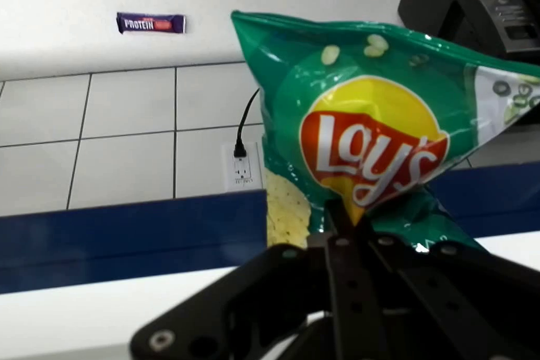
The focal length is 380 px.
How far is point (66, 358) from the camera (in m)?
0.536
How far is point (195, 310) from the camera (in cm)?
9.4
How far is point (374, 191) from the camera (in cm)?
14.6
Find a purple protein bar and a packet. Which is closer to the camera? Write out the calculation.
Purple protein bar: pixel (151, 24), depth ≈ 83.3 cm
Packet: pixel (406, 79), depth ≈ 13.6 cm
Depths: 13.6 < 83.3
Closer to the camera: packet
